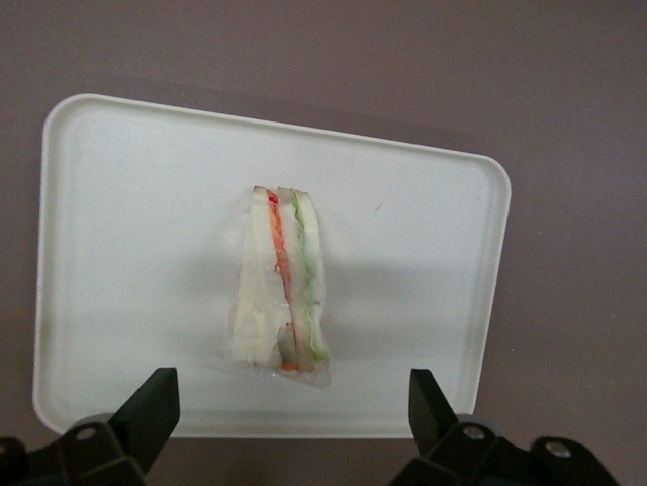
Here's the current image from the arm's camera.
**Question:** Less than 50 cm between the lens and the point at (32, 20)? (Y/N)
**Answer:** Y.

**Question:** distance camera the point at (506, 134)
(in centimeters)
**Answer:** About 34.2 cm.

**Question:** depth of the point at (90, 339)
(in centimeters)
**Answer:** About 30.1 cm.

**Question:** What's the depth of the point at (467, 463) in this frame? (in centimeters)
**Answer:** About 9.2 cm.

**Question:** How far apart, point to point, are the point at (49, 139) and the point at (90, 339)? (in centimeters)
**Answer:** About 15.1 cm.

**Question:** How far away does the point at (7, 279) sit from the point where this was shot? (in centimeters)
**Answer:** About 28.8 cm.

